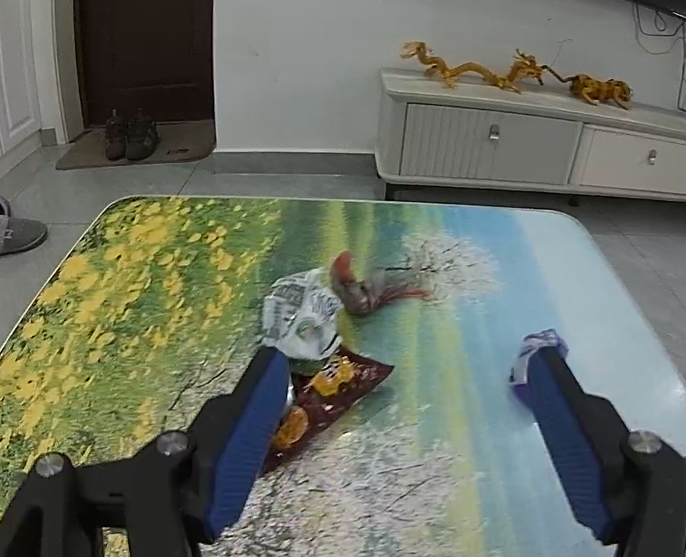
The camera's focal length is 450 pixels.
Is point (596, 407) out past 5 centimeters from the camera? Yes
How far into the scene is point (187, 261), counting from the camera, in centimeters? 42.2 centimeters
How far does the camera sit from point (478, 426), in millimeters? 279 millimeters
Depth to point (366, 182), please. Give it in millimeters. 1590 millimeters
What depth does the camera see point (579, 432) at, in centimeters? 7.6 centimeters
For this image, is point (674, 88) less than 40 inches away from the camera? No
